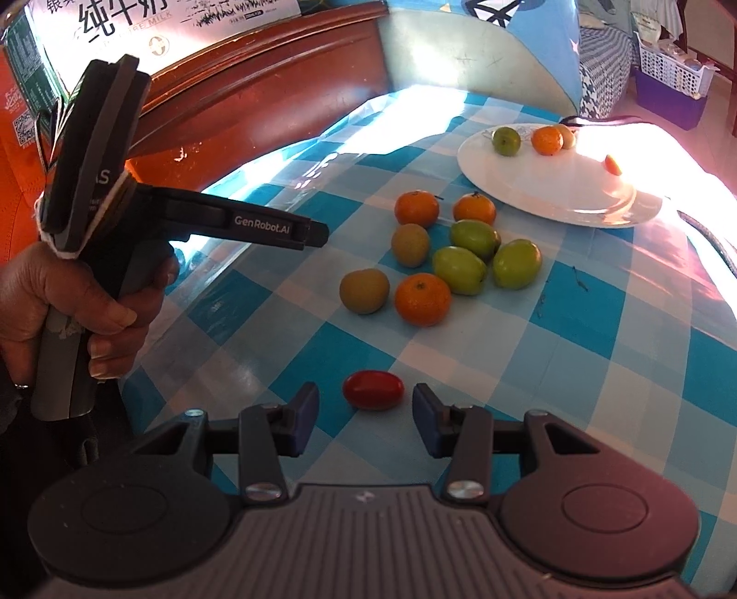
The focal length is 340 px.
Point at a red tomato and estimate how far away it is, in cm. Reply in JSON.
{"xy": [367, 390], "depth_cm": 16.8}
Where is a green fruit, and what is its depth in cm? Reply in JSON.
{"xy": [459, 267], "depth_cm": 19.4}
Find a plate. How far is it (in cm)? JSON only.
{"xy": [569, 185], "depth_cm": 24.8}
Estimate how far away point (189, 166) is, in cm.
32.3
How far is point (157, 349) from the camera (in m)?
0.240
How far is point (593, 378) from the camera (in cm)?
15.4
